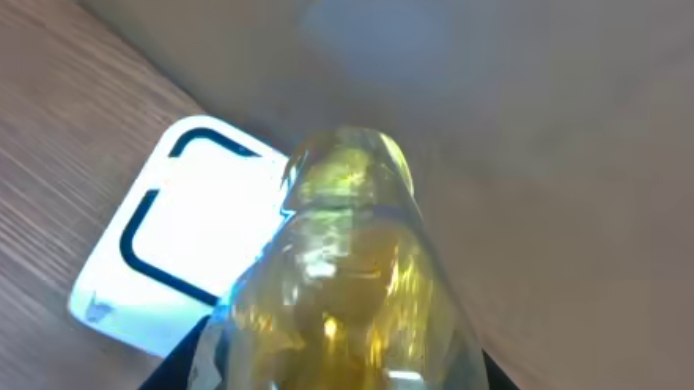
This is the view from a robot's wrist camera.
Judge whether the scanner @ [167, 239] lies more than 50 cm away from the camera. Yes or no?
Answer:
No
how far away is the surface at [137, 214] from the camera in this shot
Measure in cm. Tell me briefly.
Answer:
The depth is 26.8 cm.
Give the range difference of the surface at [313, 104] relative to the surface at [191, 200]. Measure in cm. Tell me briefly.
Answer:
By about 6.9 cm.
For this photo, is the surface at [540, 62] or the surface at [298, 123] closer to the camera? Tell me briefly.
Answer:
Closer: the surface at [540, 62]
Estimate the camera's range to the surface at [57, 362]. Measure in cm. Tell me briefly.
Answer:
I'd say 28.8 cm.
depth from camera for the surface at [447, 340]
Measure in cm. Tell me briefly.
Answer:
That's 8.4 cm.
